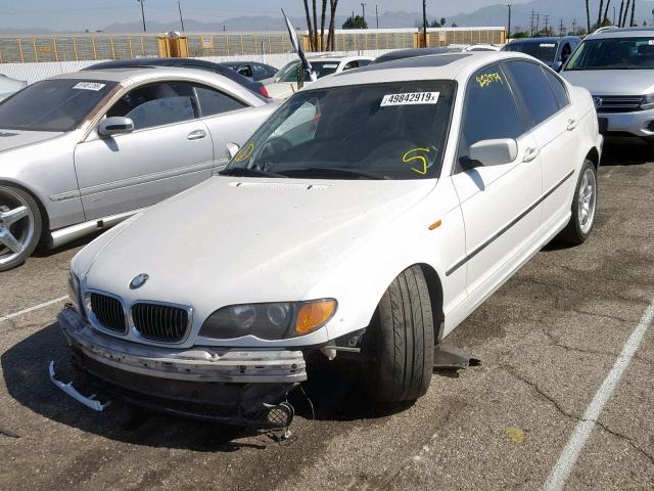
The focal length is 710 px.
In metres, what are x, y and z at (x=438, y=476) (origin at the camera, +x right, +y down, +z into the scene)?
(0.45, 0.93, 2.87)

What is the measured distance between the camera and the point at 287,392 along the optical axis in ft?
9.53

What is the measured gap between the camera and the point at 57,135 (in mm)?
6148

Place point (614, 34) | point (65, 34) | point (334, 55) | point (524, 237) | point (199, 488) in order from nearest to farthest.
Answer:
point (199, 488), point (524, 237), point (614, 34), point (334, 55), point (65, 34)

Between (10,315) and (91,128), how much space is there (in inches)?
80.0

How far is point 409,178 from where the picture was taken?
371 centimetres

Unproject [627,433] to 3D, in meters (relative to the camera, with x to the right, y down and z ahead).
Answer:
(1.31, 0.82, 3.09)

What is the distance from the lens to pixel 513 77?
4.77m

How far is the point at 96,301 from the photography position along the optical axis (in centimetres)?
322

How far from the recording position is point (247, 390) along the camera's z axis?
9.49 ft

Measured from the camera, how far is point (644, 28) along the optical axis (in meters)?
10.9

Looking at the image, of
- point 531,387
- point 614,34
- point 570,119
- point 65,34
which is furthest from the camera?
point 65,34

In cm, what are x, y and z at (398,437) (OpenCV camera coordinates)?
(32, 86, 317)

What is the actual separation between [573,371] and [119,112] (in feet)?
15.2

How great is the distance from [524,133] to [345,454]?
8.05 feet

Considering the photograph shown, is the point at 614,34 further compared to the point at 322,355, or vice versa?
the point at 614,34

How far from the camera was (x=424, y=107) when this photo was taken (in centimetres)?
404

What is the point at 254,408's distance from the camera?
9.49 ft

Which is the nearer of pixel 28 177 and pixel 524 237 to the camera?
pixel 524 237

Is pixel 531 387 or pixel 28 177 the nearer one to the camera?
pixel 531 387

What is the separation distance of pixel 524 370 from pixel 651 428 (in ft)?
2.41

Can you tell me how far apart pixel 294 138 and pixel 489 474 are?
2361 millimetres

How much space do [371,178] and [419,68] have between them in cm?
99
